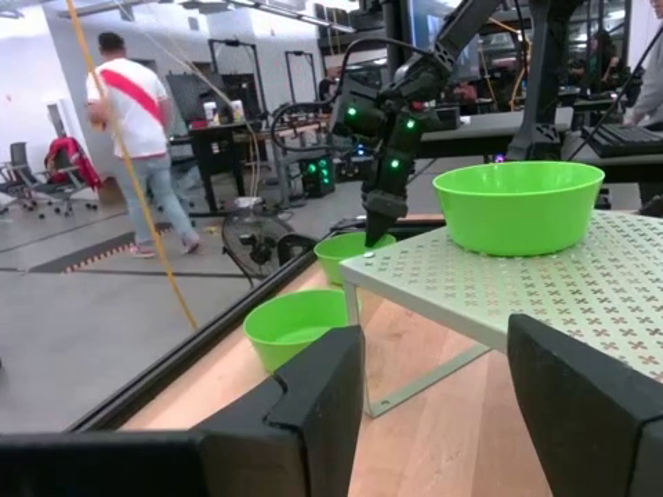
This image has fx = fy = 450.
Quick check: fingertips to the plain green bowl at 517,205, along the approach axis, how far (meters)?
The fingertips would draw level with the plain green bowl at 517,205 after a forward move of 0.177 m.
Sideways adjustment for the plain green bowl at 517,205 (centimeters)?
Seen from the wrist camera, the plain green bowl at 517,205 is offset from the fingertips by 6.9 cm right.
